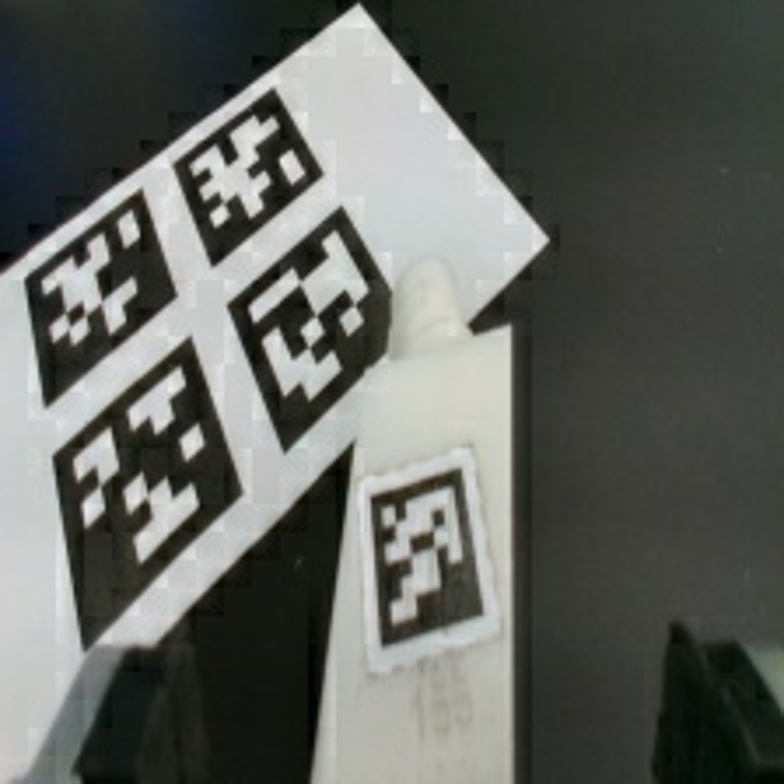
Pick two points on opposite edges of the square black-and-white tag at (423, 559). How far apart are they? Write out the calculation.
Physical size ≈ 2.3 cm
Edge pixels: (365, 568), (483, 550)
Apparent size = √((483 - 365)² + (568 - 550)²) = 119 px
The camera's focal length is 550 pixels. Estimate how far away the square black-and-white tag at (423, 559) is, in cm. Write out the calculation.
Distance = focal length · physical size / apparent size = 550 · 2.3 / 119 = 10.6 cm
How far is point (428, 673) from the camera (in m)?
0.099
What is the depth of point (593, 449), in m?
0.156
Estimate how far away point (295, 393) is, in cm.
17.6
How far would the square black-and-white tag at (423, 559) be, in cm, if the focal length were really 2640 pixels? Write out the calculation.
Distance = focal length · physical size / apparent size = 2640 · 2.3 / 119 = 51.0 cm
